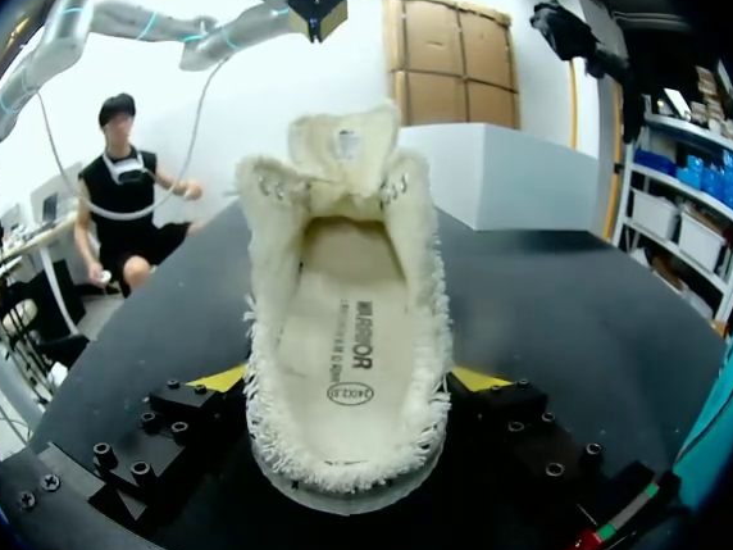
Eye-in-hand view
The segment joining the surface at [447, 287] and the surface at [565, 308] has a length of 10.6 centimetres.
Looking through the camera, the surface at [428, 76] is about 113.0 centimetres away.
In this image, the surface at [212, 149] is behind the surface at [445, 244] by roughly 95.2 centimetres.
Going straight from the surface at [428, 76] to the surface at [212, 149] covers 126.1 centimetres.
